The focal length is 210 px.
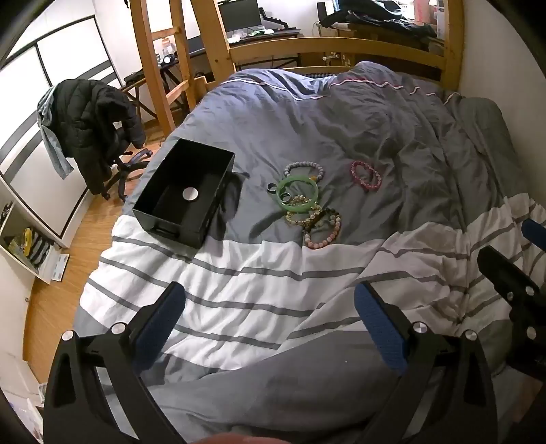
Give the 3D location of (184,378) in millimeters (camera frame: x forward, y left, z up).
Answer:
(224, 123, -215)

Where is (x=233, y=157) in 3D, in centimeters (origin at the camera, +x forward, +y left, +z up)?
(36.6, 6.9, 12.7)

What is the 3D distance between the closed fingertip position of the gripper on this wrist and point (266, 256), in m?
0.178

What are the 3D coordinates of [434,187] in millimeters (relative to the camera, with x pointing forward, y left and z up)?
(276, -279, 69)

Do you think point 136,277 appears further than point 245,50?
No

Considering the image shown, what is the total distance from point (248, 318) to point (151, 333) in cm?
21.5

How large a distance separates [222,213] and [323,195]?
17.9cm

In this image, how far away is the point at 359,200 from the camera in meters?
0.345

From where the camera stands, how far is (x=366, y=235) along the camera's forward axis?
0.948ft

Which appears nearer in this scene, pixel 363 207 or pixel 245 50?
pixel 363 207

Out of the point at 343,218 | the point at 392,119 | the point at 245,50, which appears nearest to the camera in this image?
the point at 343,218

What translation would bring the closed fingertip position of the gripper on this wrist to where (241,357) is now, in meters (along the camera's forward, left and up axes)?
(0.109, 0.039, -0.137)

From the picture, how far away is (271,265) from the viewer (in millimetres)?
303

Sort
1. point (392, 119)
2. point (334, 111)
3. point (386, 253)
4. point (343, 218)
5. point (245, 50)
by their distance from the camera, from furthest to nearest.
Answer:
point (245, 50), point (334, 111), point (392, 119), point (343, 218), point (386, 253)

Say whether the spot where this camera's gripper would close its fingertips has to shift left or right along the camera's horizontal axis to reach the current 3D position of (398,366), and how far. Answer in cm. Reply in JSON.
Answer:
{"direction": "right", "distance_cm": 5.0}

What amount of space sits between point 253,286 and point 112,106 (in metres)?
1.218

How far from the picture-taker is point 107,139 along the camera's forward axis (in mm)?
953

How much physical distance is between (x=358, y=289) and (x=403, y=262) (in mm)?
181

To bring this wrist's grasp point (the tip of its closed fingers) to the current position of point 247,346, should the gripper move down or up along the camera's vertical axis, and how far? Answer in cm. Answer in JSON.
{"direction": "down", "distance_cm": 12.4}

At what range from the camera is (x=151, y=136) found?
191.1 centimetres

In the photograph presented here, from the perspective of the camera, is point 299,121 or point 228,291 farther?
point 299,121

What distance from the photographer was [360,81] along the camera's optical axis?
0.477m

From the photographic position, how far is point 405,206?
28.7cm

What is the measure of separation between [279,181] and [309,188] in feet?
0.188

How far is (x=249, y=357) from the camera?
240 mm

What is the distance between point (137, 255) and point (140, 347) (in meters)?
0.287

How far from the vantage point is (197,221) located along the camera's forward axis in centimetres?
35.5
